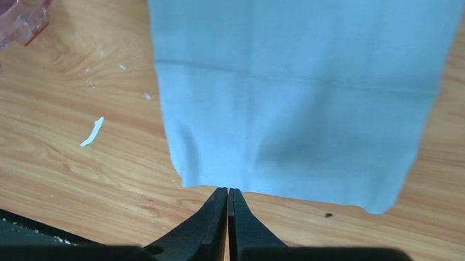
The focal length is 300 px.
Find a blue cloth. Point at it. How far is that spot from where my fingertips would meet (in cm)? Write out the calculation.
Where the fingertips would meet: at (227, 194), depth ≈ 14.9 cm
Blue cloth: at (295, 94), depth ≈ 15.1 cm
Ahead = object depth - fingertip depth = 15.1 - 14.9 = 0.2 cm
Right of the fingertips ≈ 3.4 cm
Down from the fingertips ≈ -5.0 cm
Straight-line distance = √(ahead² + right² + down²) = √(0.2² + 3.4² + (-5.0)²) = 6.0 cm
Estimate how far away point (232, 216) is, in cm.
10.1
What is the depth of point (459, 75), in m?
0.129
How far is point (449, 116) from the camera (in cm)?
13.8
